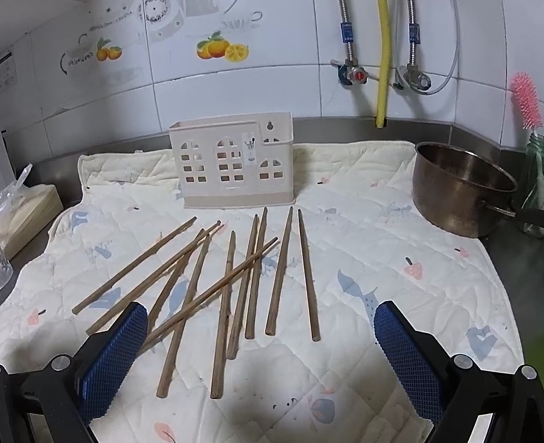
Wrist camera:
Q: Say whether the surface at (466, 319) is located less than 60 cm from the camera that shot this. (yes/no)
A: yes
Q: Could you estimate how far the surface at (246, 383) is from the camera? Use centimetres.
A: Roughly 20.1 cm.
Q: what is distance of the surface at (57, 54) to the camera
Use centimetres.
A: The depth is 40.7 cm.
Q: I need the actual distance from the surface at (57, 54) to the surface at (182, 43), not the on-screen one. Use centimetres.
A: My estimate is 32.1 cm.
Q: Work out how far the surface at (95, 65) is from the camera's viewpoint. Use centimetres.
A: Roughly 44.0 cm from the viewpoint.
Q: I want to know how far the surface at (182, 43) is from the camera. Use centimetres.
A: 44.1 cm from the camera.
